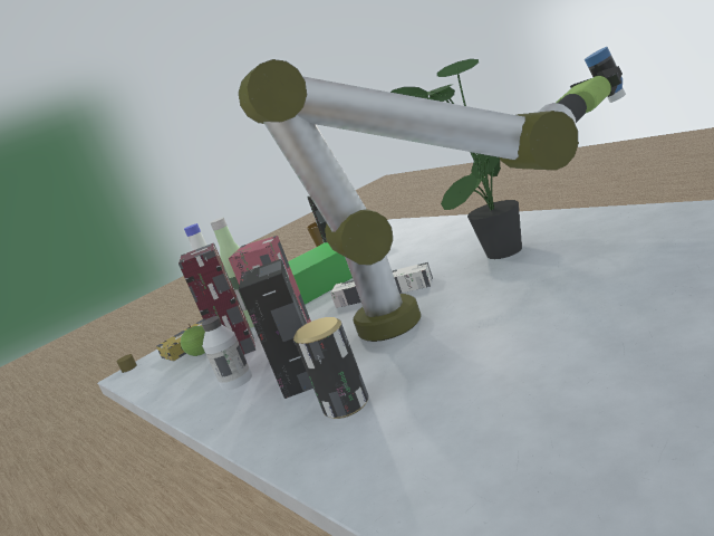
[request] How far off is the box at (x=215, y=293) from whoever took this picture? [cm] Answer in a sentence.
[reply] Looking through the camera, the box at (x=215, y=293) is about 110.0cm away.
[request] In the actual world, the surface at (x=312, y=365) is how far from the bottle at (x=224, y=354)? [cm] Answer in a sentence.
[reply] Measured point to point, the surface at (x=312, y=365) and the bottle at (x=224, y=354) are 26.3cm apart.
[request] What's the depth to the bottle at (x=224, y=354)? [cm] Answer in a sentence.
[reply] The range from the camera to the bottle at (x=224, y=354) is 99.2cm.
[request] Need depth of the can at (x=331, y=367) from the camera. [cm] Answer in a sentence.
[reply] The camera is separated from the can at (x=331, y=367) by 77.9cm.
